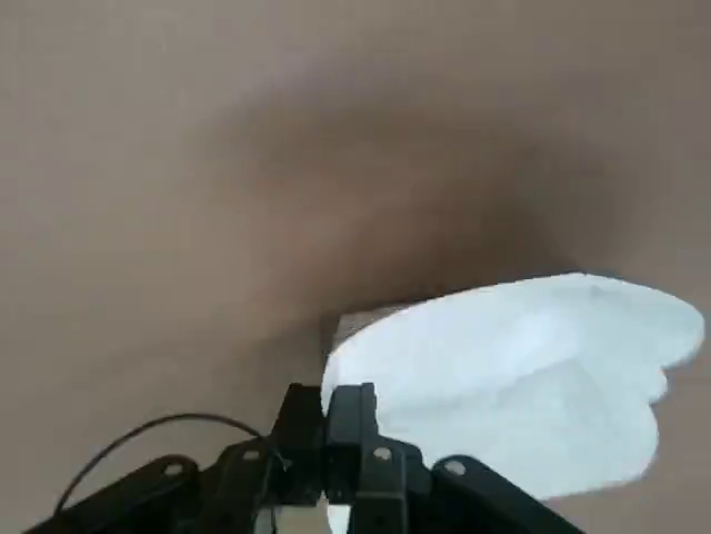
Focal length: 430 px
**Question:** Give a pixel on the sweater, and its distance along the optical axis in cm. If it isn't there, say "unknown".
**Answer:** unknown

**Question:** I want to know how far the point at (671, 157) is from the camera. I need it in cm. Just the number.
**Answer:** 16.5

